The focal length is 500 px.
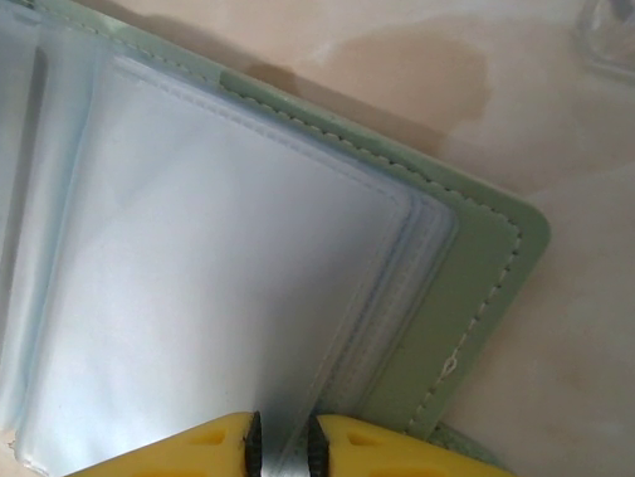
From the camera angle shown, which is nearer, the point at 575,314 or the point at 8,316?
the point at 575,314

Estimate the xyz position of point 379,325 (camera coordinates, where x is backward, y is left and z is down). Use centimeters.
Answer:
(-8.4, -1.0, 1.5)

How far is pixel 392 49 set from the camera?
0.256ft

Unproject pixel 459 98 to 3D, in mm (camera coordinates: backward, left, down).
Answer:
(-76, -21, -21)

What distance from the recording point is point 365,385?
0.09m

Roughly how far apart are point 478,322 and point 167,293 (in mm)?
57

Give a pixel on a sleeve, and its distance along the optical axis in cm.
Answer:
(237, 256), 8.8 cm

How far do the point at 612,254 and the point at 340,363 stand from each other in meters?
0.05

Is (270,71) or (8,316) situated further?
(8,316)

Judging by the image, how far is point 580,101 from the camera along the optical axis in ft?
0.24

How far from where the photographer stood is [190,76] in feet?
0.29

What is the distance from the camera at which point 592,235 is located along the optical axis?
7.5 centimetres

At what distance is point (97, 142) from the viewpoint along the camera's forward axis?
94 millimetres

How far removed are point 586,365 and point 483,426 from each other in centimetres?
2.0

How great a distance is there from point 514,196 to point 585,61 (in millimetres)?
20

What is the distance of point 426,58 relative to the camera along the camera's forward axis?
0.08 metres

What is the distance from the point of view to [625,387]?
0.255 ft
